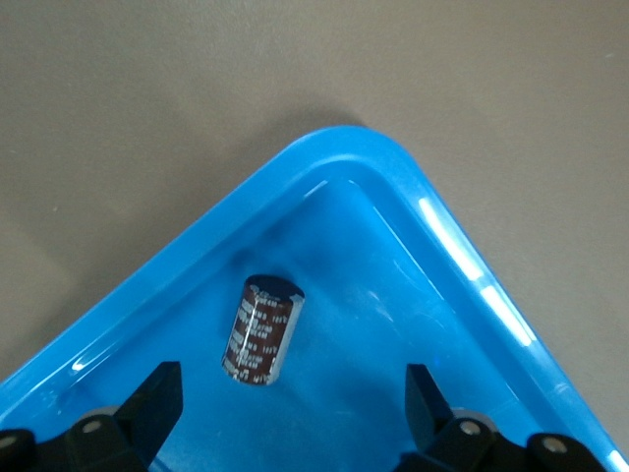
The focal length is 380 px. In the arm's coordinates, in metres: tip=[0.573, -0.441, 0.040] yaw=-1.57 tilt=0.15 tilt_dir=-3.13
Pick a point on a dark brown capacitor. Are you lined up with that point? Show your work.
Dark brown capacitor: pixel (271, 300)
Spot straight below the gripper: (298, 338)
Gap right in the image ≈ -0.009 m
Gap up in the image ≈ 0.034 m
Image right, in the arm's axes = (cos(yaw), sin(yaw)) = (cos(-1.57), sin(-1.57)) = (0.001, -1.000)
Image up, in the arm's axes = (-sin(yaw), cos(yaw)) = (1.000, 0.001)
Move = gap right * image right + gap up * image up = -0.009 * (0.001, -1.000) + 0.034 * (1.000, 0.001) = (0.034, 0.009) m
Target = tip + move = (0.573, -0.441) + (0.034, 0.009) = (0.607, -0.432) m
Length of the move = sqrt(0.034^2 + 0.009^2) = 0.035 m
Lined up (within 0.02 m)? 0.035 >= 0.02, so no
